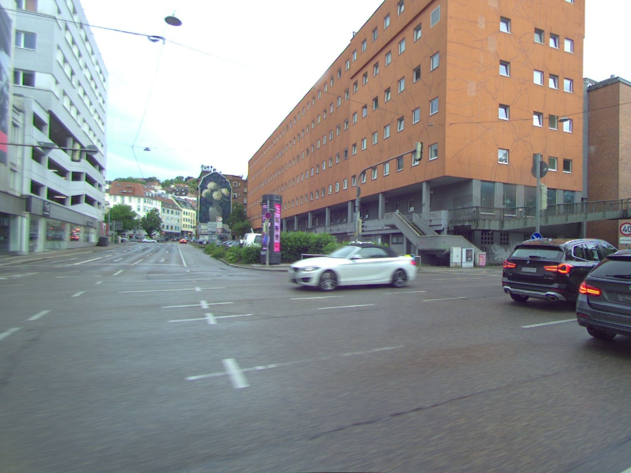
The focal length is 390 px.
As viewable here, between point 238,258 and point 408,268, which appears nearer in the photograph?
point 408,268

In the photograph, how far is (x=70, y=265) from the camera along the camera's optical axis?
2142cm

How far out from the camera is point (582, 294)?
475 centimetres

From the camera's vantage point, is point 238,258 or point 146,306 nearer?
point 146,306

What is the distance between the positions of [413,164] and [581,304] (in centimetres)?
3321

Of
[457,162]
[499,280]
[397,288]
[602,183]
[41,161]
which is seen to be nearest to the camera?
[499,280]

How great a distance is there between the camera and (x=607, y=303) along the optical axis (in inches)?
184

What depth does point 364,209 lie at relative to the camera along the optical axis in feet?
177

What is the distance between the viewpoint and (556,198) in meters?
37.4

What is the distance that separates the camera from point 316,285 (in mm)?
12464

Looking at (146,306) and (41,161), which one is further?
(41,161)

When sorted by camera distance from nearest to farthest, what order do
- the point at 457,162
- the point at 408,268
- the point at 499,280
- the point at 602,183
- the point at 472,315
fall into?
the point at 472,315, the point at 499,280, the point at 408,268, the point at 457,162, the point at 602,183

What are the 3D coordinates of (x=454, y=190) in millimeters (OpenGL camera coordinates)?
(13030, 4119, -35720)

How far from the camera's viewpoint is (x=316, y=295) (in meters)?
10.1

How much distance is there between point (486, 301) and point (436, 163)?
85.8 ft

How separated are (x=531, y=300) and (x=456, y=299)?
187 cm

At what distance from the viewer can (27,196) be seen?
33.2 metres

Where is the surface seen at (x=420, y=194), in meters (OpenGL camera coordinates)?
(11.25, 4.27, -40.83)

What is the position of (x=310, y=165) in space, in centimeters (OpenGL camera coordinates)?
(-72, 1162, -6636)

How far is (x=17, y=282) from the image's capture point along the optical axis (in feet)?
41.3

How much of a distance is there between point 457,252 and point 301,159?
1828 inches

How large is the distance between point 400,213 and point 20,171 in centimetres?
3254

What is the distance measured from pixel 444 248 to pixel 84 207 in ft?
157
